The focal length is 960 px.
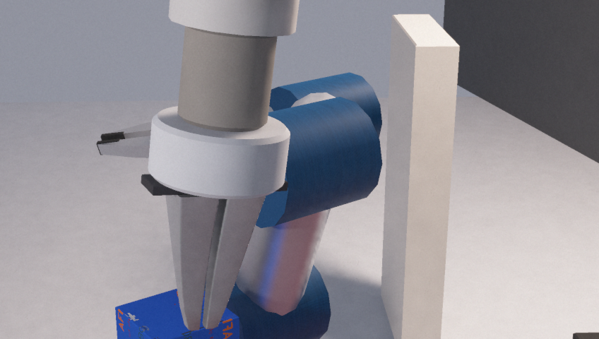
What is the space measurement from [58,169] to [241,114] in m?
3.860

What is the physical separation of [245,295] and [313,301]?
75 mm

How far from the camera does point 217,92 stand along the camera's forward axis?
1.752 feet

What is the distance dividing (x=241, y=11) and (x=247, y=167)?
86 millimetres

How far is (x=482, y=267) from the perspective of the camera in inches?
132.24

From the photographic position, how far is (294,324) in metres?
0.935

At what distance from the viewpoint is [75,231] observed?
3.628 m

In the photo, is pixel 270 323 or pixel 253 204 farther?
pixel 270 323

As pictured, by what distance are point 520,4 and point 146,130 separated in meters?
4.003

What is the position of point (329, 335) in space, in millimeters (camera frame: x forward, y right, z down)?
(2912, 91, 504)

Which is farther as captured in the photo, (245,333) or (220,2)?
(245,333)

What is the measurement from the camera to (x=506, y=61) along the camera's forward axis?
506.1cm

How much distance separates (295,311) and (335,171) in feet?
0.595

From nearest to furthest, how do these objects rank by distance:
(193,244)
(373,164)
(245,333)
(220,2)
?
(220,2) < (193,244) < (373,164) < (245,333)

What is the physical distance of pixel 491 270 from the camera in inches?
131.23

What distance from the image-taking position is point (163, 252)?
3.458 meters

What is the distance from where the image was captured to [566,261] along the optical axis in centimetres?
340.5

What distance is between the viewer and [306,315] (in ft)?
3.096

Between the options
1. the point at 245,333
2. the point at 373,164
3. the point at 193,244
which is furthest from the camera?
the point at 245,333

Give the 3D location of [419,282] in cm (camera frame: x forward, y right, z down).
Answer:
(269.7, 33.8, 31.6)

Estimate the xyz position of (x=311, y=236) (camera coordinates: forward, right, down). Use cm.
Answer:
(87.3, 1.1, 6.1)

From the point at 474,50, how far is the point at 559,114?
2.914ft

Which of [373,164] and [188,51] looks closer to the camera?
[188,51]
